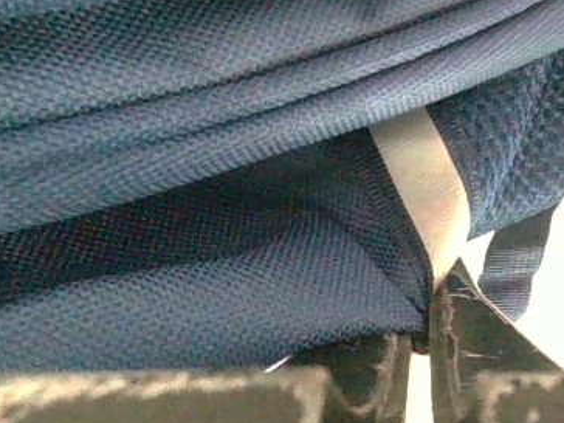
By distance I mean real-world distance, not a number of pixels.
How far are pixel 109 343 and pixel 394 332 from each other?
1.55 inches

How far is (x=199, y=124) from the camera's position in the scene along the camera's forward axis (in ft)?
0.306

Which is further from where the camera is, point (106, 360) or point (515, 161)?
point (515, 161)

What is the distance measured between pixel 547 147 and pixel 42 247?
3.56 inches

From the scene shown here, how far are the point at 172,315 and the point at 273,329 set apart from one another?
0.55 inches

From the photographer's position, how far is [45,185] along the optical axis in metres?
0.098

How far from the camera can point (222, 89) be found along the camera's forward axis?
93mm

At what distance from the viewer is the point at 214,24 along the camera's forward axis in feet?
0.298

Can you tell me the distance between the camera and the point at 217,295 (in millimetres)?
95

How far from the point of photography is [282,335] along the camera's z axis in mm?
95

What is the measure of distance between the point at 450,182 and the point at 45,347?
6.5cm

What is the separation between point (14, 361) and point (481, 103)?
0.082m

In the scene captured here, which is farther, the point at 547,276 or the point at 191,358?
the point at 547,276

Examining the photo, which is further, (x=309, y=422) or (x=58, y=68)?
(x=58, y=68)

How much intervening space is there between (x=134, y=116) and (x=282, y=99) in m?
0.019

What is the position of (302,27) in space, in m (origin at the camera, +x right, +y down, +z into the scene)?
(0.003, -0.026, 0.094)

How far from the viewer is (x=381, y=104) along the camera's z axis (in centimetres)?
10.0

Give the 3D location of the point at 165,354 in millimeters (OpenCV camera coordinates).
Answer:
(-15, 19, 98)

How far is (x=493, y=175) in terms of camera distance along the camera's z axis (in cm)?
11.6

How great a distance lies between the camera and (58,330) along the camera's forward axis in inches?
4.03

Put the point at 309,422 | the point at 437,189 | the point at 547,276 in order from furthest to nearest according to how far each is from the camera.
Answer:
the point at 547,276, the point at 437,189, the point at 309,422

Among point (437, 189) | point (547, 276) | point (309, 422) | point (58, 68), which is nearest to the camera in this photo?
point (309, 422)

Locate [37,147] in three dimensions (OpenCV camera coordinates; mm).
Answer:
(-31, -8, 94)
